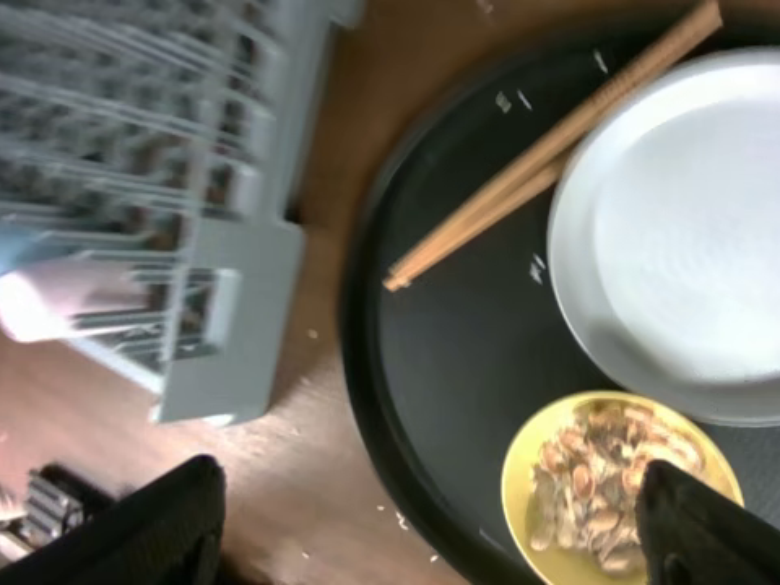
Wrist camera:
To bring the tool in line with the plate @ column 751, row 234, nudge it right.
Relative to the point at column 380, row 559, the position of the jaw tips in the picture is higher.
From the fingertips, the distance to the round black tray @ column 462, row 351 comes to 26.4 cm.
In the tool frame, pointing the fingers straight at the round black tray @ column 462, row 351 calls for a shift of 2.2 cm to the right and 11.4 cm down.
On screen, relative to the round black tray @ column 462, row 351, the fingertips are lower.
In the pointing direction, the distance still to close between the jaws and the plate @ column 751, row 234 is 19.8 cm.
